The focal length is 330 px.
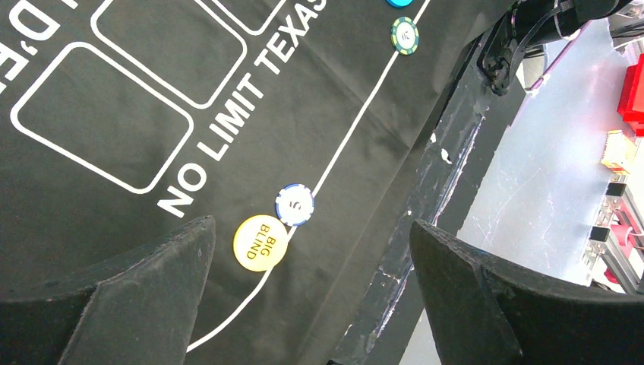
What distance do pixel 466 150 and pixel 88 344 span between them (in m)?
0.45

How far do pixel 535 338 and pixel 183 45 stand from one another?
0.896 ft

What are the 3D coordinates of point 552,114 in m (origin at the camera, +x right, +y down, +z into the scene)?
(0.398, -0.120, 0.545)

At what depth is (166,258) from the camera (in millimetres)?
102

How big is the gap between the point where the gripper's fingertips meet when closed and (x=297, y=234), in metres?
0.17

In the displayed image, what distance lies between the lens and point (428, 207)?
0.41 metres

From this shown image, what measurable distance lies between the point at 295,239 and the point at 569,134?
1.839ft

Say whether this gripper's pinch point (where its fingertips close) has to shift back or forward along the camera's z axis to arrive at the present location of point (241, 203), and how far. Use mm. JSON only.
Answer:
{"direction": "forward", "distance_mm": 135}

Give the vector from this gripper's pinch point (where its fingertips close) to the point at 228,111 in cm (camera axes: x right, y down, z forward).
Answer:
(-7.0, -7.9, 12.2)

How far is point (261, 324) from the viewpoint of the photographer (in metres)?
0.30

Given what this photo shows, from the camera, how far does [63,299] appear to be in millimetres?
61

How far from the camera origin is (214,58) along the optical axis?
263 millimetres

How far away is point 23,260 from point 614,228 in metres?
0.97

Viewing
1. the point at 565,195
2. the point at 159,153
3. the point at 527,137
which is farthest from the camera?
the point at 565,195

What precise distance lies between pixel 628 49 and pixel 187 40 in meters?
0.87

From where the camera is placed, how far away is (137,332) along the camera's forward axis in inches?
3.38

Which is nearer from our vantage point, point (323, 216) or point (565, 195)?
point (323, 216)

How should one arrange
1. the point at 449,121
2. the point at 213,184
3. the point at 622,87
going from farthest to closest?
the point at 622,87
the point at 449,121
the point at 213,184

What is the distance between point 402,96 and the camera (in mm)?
369

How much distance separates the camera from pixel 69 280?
0.255 feet

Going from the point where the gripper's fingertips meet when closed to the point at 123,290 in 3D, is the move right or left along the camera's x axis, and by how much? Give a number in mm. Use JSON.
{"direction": "left", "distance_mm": 45}

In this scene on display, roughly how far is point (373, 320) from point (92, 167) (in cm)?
31.6

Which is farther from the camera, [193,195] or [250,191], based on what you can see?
[250,191]

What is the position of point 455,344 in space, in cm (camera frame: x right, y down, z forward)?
(4.4, 5.0, 10.2)

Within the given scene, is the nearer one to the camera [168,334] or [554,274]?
[168,334]

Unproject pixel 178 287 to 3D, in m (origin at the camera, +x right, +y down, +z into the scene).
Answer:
(-0.047, 0.035, 0.111)

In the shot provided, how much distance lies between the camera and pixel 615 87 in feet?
2.16
